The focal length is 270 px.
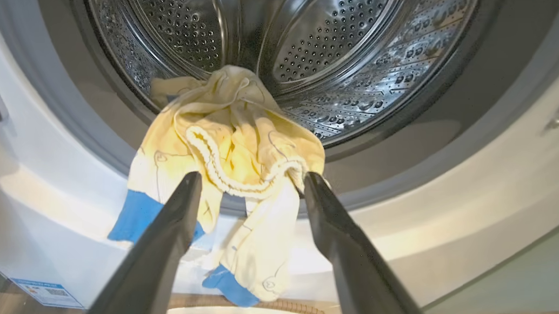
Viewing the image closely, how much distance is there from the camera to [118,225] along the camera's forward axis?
197mm

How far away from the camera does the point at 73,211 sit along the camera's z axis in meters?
0.219

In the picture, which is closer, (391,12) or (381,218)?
(381,218)

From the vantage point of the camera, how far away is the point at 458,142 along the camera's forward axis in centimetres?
20.8

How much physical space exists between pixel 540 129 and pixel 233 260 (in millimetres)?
276

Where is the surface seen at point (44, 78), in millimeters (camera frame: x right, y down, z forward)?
(-140, -47, 139)

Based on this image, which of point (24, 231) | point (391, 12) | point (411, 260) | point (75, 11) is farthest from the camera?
point (391, 12)

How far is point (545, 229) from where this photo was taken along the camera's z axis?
28.6cm

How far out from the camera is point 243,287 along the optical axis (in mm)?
283

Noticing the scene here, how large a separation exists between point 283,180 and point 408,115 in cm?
13.7

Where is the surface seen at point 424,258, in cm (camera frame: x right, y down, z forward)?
(15.7, 11.0, 30.4)

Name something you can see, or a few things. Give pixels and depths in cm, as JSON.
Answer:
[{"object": "hanging clothes", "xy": [234, 138], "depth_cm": 24.1}]

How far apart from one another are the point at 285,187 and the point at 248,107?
0.100 meters

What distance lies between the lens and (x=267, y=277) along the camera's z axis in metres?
0.254

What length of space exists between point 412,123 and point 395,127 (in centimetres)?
1.7

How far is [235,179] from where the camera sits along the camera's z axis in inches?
8.77

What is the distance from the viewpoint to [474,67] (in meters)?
0.210

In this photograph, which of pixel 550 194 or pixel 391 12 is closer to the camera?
pixel 550 194
